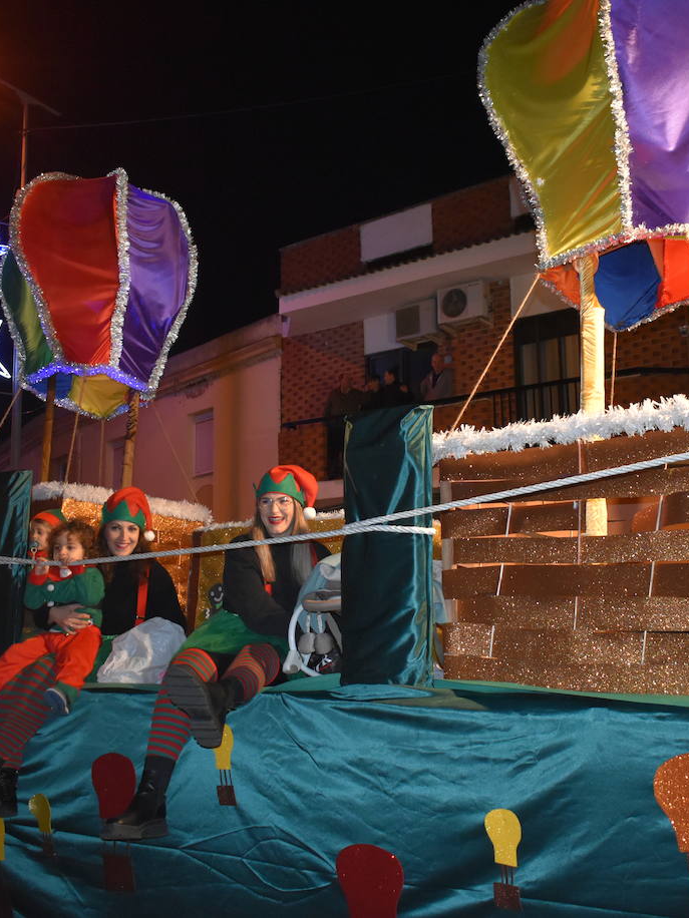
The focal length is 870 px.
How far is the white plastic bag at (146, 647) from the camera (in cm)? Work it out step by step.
Edges: (97, 682), (183, 629)
True span ≈ 44.7 cm
Span in the image = √((183 − 97)² + (682 − 629)²) = 101 px
Depth = focal length × true span ÷ span in the image = 870 × 44.7 ÷ 101 = 385.0 cm
